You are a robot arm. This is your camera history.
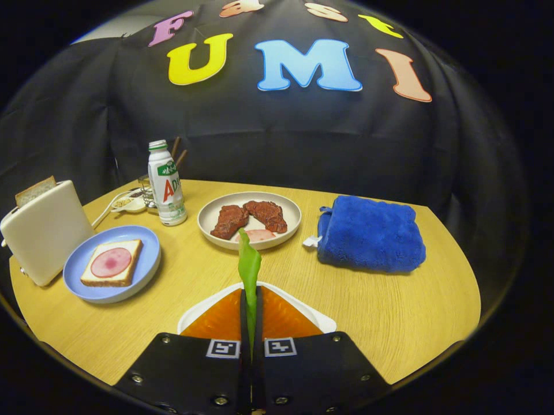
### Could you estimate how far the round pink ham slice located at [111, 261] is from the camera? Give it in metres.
0.194 meters

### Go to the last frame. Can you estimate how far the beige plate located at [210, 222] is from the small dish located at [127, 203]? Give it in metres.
0.300 meters

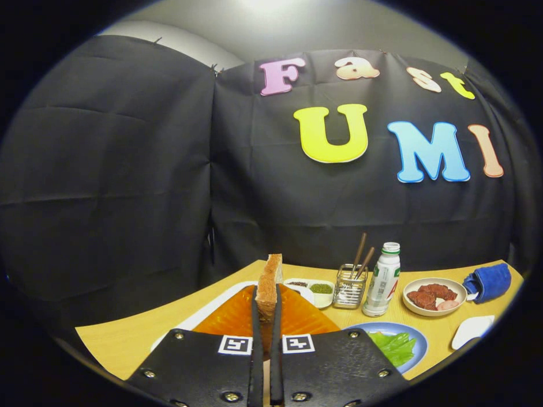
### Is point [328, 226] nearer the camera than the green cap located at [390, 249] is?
no

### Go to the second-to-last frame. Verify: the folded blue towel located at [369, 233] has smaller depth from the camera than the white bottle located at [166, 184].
yes

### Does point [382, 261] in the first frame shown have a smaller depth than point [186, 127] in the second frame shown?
yes

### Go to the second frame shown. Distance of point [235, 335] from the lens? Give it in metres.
0.069 meters

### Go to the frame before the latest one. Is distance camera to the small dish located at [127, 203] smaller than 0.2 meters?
no

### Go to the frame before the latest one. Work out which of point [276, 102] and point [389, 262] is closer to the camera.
point [389, 262]

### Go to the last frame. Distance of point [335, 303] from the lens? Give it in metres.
0.370 meters

